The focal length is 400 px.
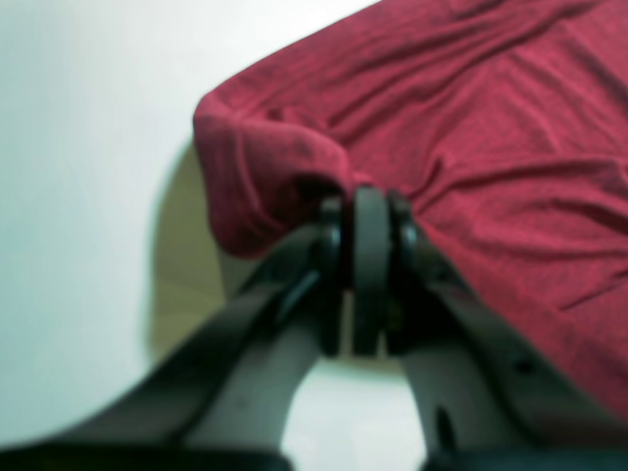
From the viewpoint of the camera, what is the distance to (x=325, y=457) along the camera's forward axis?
222 millimetres

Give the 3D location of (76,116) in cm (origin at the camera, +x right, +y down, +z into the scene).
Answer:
(-12.8, -6.5, 23.3)

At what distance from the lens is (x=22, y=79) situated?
233mm

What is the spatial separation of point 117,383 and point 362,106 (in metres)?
0.202

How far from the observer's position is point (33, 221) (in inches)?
8.73

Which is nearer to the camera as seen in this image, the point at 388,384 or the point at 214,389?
the point at 214,389

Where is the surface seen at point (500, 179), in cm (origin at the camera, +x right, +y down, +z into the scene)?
(12.1, -3.6, 24.7)

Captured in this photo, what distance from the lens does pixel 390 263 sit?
0.098m

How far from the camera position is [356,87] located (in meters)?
0.240

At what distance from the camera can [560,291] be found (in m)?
0.244

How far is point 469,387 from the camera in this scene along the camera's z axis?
0.209 ft

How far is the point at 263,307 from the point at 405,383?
189mm

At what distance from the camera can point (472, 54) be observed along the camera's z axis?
0.255 m

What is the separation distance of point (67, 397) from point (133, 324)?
0.044 m

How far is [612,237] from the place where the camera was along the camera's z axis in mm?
255

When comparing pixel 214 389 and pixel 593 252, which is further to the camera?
pixel 593 252

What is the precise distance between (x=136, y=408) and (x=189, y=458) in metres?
0.020

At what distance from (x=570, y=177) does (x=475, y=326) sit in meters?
0.244

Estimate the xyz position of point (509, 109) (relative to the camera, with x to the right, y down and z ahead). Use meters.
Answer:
(0.131, -0.084, 0.254)

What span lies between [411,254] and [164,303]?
17.0cm
